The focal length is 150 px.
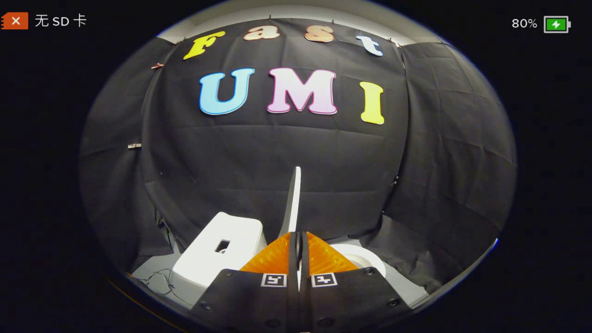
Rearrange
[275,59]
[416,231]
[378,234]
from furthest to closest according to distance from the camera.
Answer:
1. [378,234]
2. [416,231]
3. [275,59]

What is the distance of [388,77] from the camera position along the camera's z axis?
2.180ft

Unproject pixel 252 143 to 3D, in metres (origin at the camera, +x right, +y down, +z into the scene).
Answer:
(-0.232, -0.164, 0.697)

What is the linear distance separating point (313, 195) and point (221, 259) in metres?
0.61

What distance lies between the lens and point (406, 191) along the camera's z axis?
84.7 centimetres

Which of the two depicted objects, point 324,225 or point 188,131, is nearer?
point 188,131

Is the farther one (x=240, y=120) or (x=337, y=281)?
(x=240, y=120)

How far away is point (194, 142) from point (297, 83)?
2.108 feet

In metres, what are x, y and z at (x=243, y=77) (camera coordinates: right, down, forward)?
(-0.297, -0.570, 0.593)

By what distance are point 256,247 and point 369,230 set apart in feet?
3.28

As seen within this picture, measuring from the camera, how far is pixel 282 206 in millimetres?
820

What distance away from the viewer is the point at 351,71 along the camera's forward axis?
2.114 feet

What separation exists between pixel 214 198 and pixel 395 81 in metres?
1.43

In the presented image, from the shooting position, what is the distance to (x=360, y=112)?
2.359 ft

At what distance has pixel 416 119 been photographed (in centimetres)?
71.6

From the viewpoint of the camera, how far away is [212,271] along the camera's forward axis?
22.9cm

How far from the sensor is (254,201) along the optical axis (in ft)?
2.60

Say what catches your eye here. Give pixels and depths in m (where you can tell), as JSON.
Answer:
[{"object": "toilet lid", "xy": [293, 203]}, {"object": "thin dark cable", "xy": [159, 280]}, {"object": "white toilet tank", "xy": [217, 256], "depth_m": 0.286}]
